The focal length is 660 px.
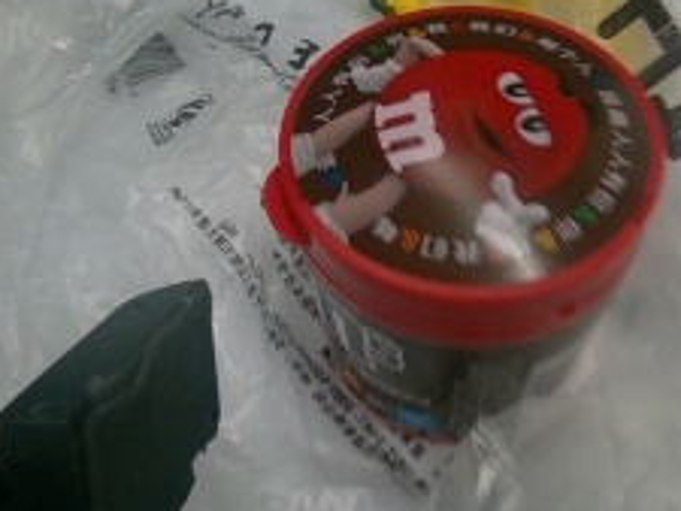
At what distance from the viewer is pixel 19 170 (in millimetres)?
163

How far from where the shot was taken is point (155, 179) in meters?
0.186

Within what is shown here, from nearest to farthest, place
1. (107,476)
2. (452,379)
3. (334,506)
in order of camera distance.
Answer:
(107,476) < (452,379) < (334,506)

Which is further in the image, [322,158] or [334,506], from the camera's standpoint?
[334,506]

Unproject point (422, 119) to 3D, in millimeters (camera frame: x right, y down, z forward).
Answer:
(14, -22, 108)

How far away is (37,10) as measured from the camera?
0.636 feet

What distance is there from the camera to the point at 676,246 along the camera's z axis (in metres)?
0.142

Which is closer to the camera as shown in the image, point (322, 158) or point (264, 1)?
point (322, 158)

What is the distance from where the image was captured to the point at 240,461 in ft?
0.493

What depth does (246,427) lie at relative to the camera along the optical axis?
156 millimetres

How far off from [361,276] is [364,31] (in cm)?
5.2

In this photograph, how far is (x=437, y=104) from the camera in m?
0.109

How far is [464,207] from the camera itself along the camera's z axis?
0.098 m

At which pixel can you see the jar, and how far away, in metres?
[470, 213], 0.098 metres

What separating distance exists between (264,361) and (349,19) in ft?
0.396

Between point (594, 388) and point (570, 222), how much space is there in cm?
5.3

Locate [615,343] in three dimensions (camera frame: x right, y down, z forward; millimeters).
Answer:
(62, 20, 141)

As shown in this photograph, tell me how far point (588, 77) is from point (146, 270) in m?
0.118
